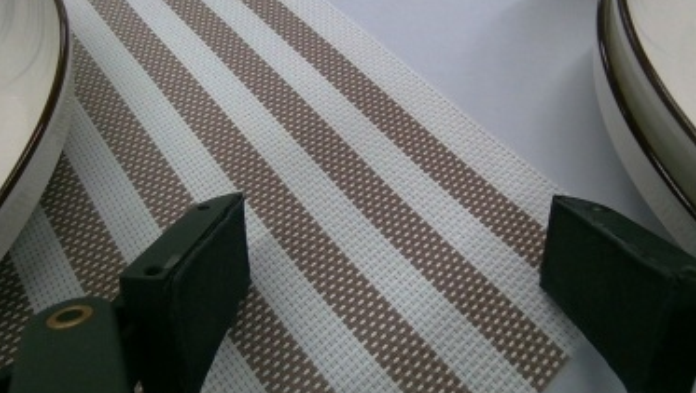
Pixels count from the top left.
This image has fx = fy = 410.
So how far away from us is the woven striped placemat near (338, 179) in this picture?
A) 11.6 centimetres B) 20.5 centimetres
A
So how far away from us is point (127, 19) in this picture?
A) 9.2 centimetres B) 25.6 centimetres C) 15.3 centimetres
C
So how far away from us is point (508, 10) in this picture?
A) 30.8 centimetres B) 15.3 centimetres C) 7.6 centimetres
B
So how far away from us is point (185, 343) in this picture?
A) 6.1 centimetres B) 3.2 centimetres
A
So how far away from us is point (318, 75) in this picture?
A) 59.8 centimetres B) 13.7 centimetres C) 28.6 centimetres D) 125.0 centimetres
B
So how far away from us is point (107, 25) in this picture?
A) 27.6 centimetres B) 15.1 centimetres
B
